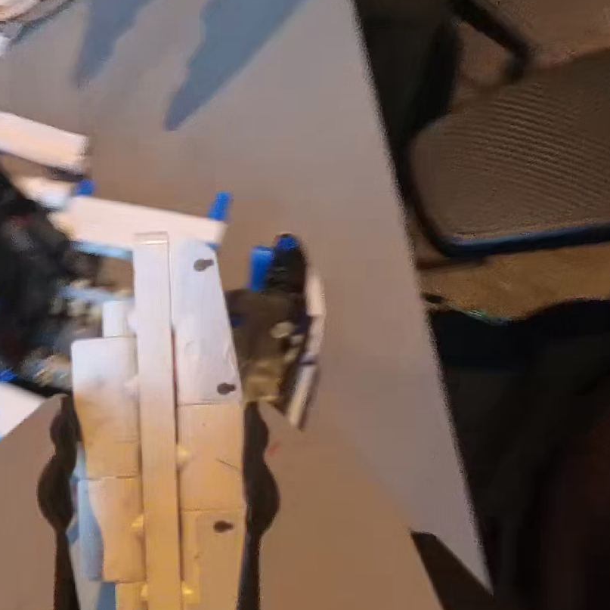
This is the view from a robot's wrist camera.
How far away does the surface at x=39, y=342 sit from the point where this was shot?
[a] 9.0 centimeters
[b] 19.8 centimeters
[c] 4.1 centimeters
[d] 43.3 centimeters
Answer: [b]
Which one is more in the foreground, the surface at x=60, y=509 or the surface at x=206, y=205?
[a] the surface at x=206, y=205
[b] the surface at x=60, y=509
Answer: [b]
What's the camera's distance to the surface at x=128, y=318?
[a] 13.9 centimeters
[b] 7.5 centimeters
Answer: [a]
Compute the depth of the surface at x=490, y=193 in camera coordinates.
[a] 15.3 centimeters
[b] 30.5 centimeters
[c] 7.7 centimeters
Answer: [b]
